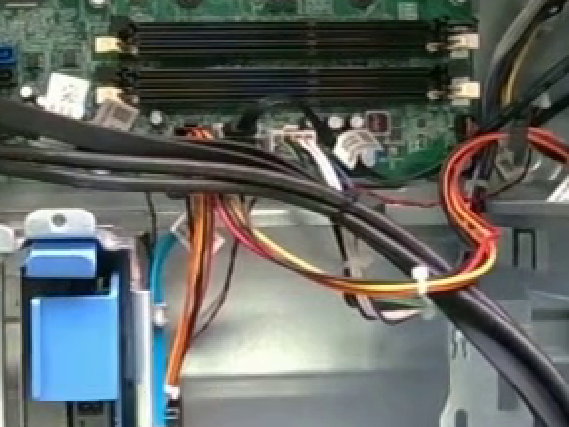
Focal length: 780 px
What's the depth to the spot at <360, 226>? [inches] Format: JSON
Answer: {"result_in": 11.2}
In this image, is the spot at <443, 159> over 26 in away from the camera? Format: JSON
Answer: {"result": false}
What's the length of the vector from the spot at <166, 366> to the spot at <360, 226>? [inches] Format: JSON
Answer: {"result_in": 3.4}
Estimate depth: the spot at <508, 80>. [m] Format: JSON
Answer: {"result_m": 0.354}
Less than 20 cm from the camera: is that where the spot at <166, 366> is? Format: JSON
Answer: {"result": false}
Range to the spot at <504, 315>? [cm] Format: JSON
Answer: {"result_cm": 26.7}
